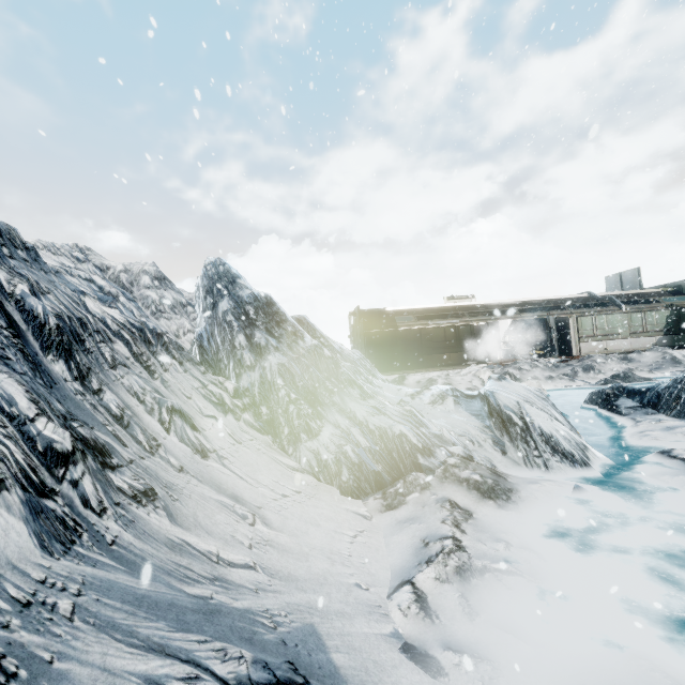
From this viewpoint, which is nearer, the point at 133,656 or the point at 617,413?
the point at 133,656

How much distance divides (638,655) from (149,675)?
3406 millimetres

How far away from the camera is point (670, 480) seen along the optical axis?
5.32m

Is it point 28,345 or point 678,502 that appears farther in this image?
point 678,502

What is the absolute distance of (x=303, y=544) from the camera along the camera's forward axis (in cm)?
375

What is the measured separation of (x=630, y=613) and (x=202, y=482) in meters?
4.39

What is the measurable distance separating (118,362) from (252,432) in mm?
2392

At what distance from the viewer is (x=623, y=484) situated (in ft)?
18.5

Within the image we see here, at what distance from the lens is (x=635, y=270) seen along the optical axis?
30109mm

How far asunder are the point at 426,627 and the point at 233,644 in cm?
163

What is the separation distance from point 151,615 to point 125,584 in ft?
0.99

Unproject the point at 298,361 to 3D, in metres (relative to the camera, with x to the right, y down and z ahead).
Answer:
(-0.94, 0.40, 7.27)

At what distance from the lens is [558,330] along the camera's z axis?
75.6 ft

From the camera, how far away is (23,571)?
5.82 feet

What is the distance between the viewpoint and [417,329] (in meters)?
22.2

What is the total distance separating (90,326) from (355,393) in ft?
15.0

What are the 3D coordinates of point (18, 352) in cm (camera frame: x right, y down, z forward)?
(-287, 9, 304)

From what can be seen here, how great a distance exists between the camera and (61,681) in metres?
1.43

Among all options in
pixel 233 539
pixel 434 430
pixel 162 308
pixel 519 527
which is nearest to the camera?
pixel 233 539

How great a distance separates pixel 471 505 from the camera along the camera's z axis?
4.80 metres

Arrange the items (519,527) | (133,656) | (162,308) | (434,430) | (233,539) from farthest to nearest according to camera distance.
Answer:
(162,308) → (434,430) → (519,527) → (233,539) → (133,656)

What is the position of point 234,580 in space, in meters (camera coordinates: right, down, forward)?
(-0.89, 1.98, 2.84)

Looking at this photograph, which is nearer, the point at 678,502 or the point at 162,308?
the point at 678,502
